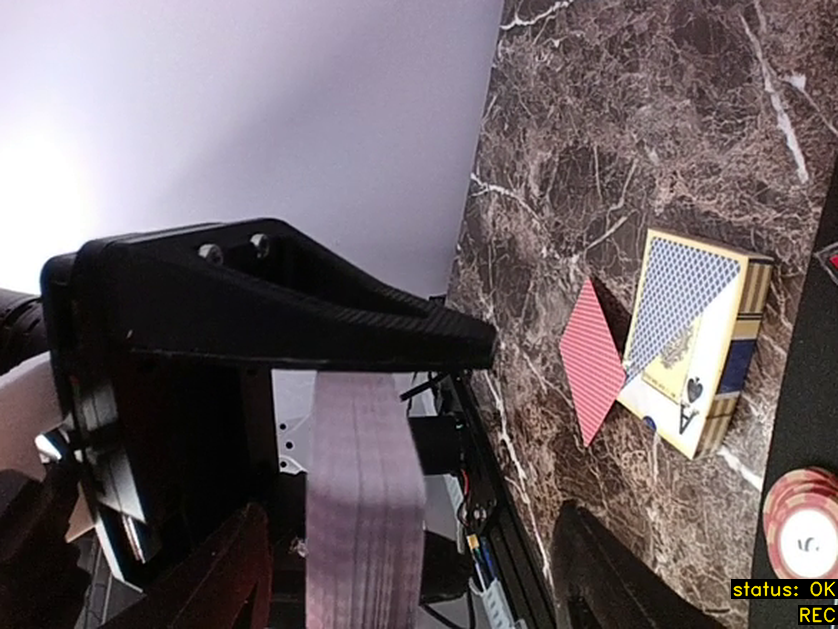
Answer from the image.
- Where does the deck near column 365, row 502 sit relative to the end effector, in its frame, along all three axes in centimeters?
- Left by 0.6 cm, then up by 3.9 cm, then back by 2.3 cm.
